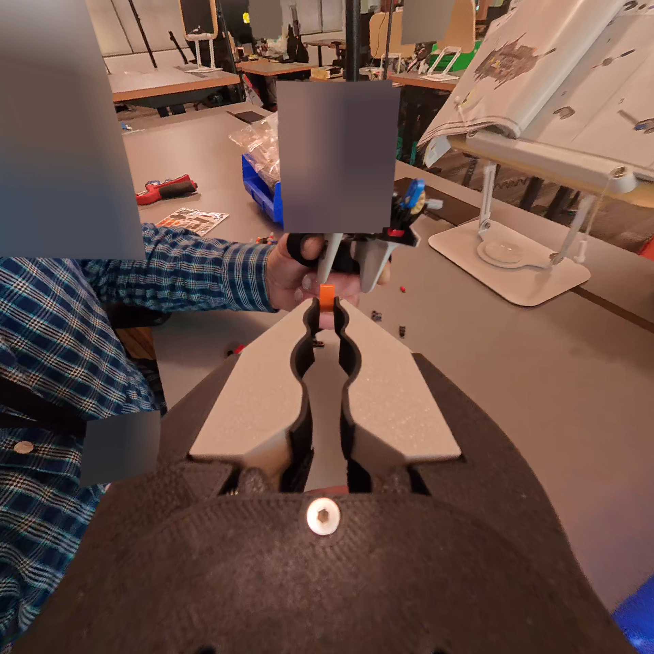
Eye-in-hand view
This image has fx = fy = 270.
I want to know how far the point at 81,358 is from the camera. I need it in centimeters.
Around 26.5 centimeters

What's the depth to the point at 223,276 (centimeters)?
Around 32.4 centimeters

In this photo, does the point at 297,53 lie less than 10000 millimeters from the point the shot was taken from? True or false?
True

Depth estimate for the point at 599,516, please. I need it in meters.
Around 0.240 meters

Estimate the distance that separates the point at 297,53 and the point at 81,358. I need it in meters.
Around 5.929 meters

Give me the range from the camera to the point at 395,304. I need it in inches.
Around 16.9 inches

